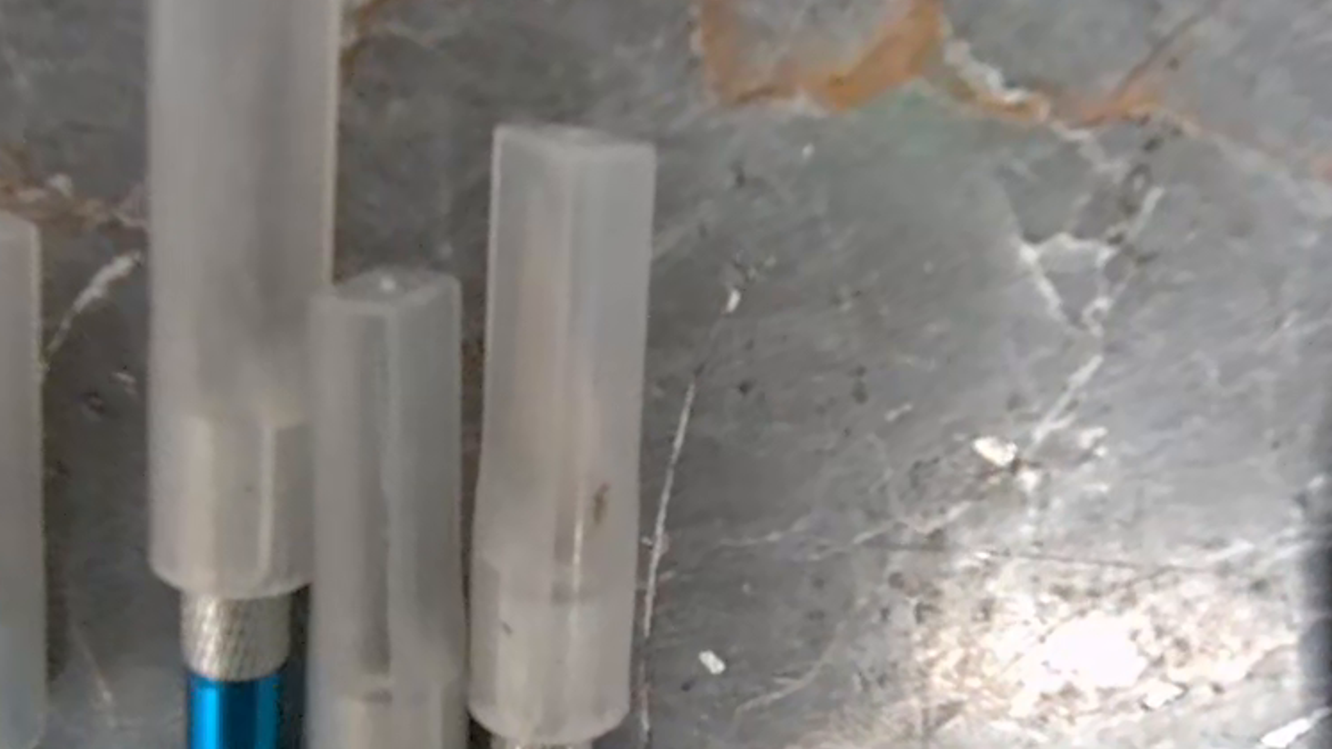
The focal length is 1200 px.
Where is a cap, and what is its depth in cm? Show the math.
Position in the image: (393, 678)
Edge pixels: (316, 559), (459, 559)
Apparent size = 459 − 316 = 143 px
Actual size ≈ 1.1 cm
Distance from the camera = focal length × actual size / apparent size = 1200 × 1.1 / 143 = 9.2 cm
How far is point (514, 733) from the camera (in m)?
0.10
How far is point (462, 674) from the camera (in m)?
0.10
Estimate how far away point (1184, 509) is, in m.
0.09
